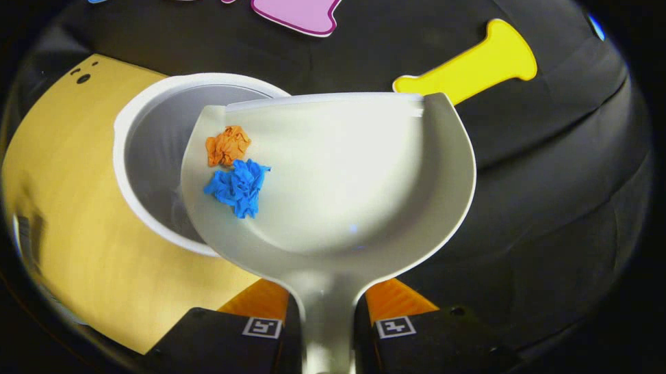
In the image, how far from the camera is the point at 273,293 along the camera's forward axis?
104 millimetres

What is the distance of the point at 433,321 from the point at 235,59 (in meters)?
0.432

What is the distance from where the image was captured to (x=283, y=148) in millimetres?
164

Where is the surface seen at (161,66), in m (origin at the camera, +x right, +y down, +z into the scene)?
(-0.330, -0.254, 0.259)

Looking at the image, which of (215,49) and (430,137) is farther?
(215,49)

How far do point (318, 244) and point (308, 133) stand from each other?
95mm

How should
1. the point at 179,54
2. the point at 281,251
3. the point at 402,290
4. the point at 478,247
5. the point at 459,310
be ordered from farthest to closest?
the point at 478,247 → the point at 179,54 → the point at 281,251 → the point at 402,290 → the point at 459,310

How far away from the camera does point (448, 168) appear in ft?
0.484

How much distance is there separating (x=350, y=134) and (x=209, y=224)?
127 mm

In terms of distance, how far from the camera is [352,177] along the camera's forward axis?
163 mm

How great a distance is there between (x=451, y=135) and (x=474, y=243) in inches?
22.48

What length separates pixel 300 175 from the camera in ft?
0.534

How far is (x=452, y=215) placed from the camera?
0.406 ft

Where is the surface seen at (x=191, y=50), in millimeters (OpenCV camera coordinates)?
(-248, -265, 248)

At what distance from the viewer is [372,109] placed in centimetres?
16.4

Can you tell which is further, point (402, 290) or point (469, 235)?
point (469, 235)

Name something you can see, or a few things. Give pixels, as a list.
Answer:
- garbage bin (150,143)

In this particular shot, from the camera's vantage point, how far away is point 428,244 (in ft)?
0.393
